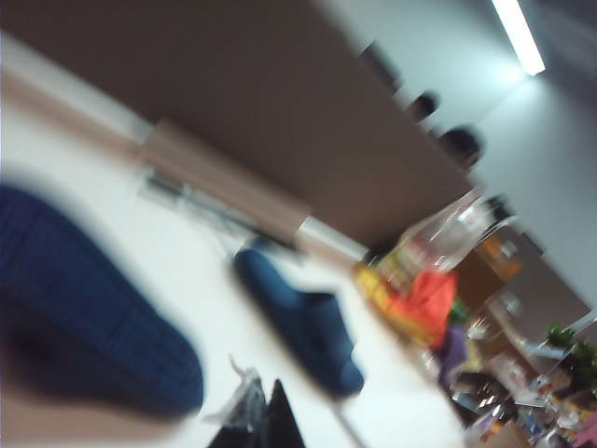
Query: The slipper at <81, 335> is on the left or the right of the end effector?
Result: left
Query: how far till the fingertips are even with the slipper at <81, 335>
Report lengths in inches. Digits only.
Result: 6.7
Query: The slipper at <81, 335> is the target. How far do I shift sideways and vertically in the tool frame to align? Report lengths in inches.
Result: left: 6.3, down: 5.8
